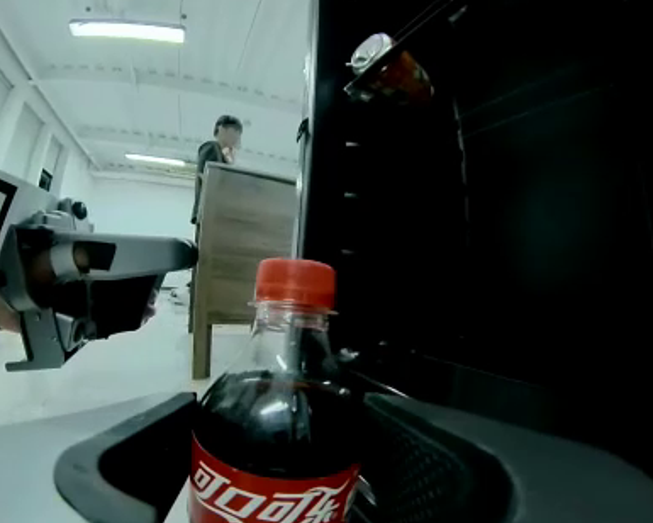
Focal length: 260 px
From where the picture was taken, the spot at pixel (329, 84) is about 0.313 meters away.
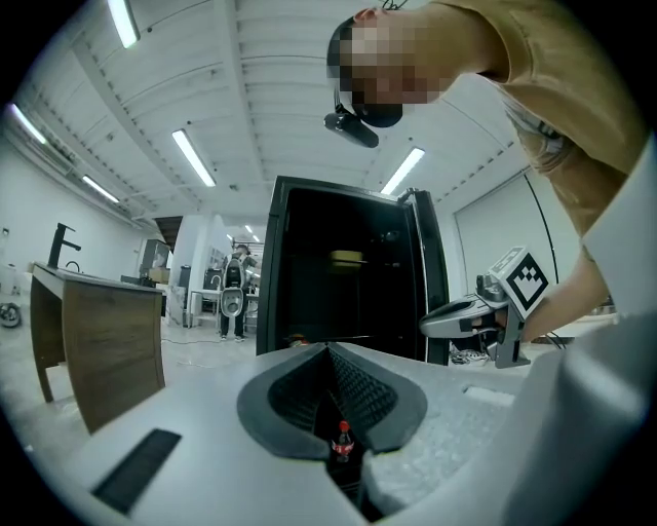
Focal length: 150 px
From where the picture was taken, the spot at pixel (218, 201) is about 2.821 meters away.
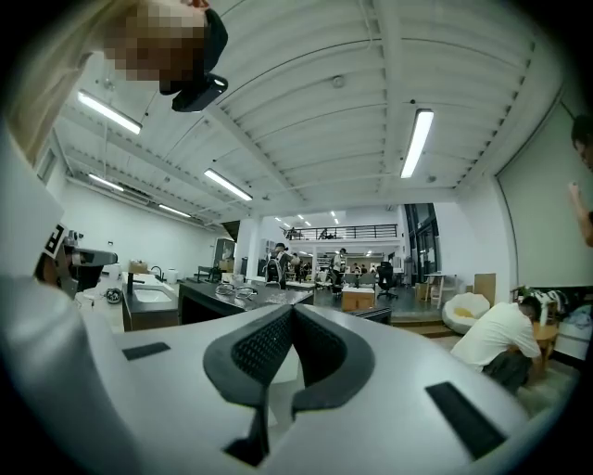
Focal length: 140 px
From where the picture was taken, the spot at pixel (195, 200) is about 3.434 meters away.
